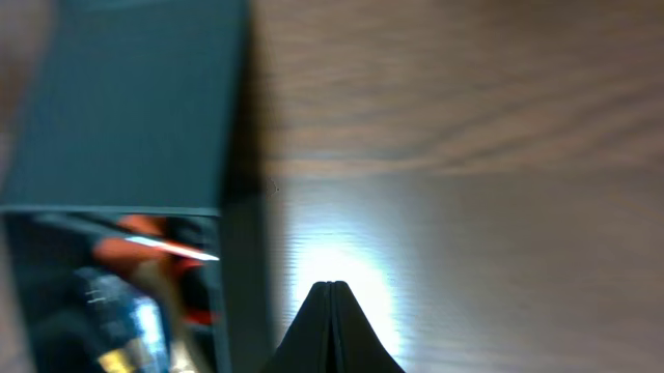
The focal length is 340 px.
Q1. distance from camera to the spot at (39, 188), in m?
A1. 0.254

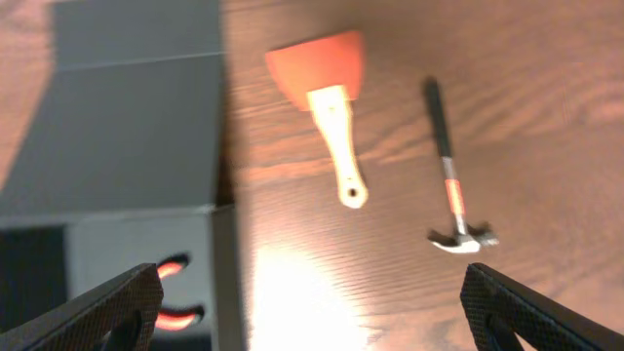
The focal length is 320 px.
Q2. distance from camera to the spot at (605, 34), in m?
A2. 0.334

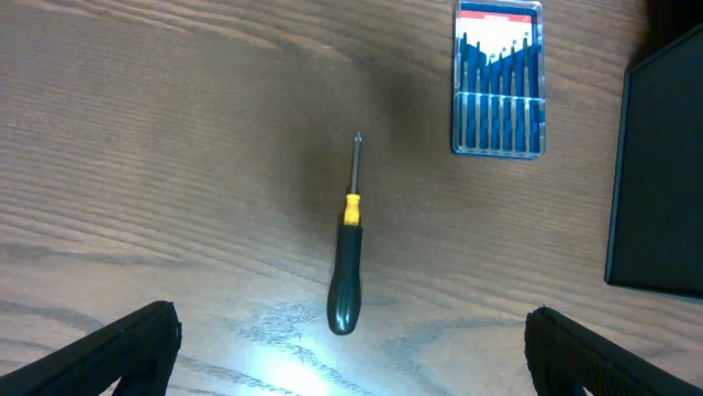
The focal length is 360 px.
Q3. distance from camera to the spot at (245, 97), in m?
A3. 0.287

